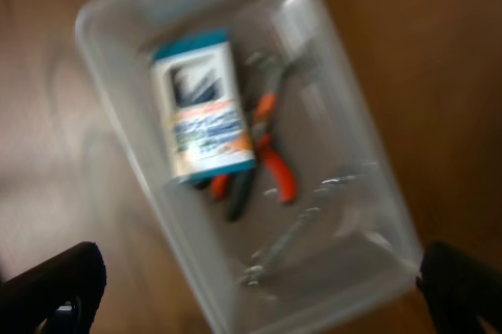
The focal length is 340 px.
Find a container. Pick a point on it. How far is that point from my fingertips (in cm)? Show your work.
Where the fingertips would meet: at (255, 269), depth ≈ 9.5 cm
Container: at (346, 266), depth ≈ 38.4 cm
Forward = object depth - fingertip depth = 38.4 - 9.5 = 28.9 cm
Right of the fingertips ≈ 10.3 cm
Down from the fingertips ≈ 10.4 cm
Straight-line distance = √(forward² + right² + down²) = √(28.9² + 10.3² + 10.4²) = 32.4 cm
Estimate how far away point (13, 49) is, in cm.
35.9
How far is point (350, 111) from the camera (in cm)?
37.3
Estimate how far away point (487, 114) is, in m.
0.374
